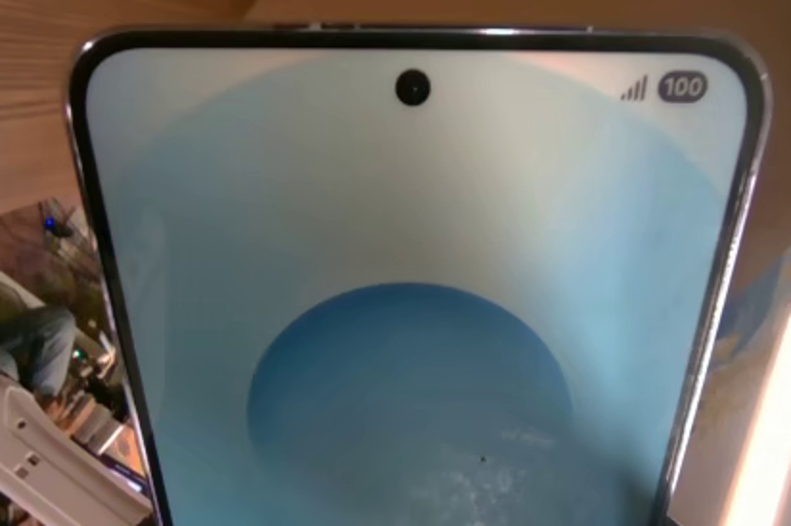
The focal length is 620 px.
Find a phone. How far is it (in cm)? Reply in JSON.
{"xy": [416, 213], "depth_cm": 6.7}
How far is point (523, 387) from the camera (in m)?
0.075
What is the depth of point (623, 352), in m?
0.073
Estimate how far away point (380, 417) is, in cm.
7.7
